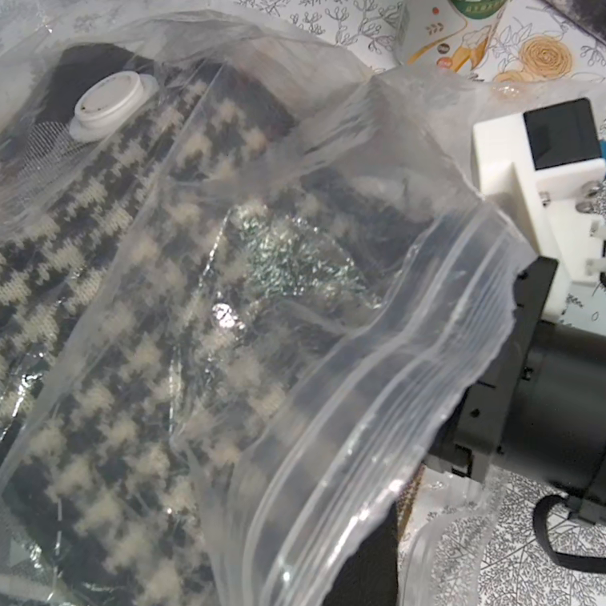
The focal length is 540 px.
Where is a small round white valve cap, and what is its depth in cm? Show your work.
Pixel: (123, 90)
Edge pixels: (73, 137), (141, 73)
Apparent span = √((141 - 73)² + (137 - 73)²) = 93 px
Real span ≈ 5.0 cm
Distance from the camera = focal length × real span / apparent span = 540 × 5.0 / 93 = 29.0 cm
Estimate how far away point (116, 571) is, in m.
0.216
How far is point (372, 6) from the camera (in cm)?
42.0
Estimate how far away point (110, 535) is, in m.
0.219
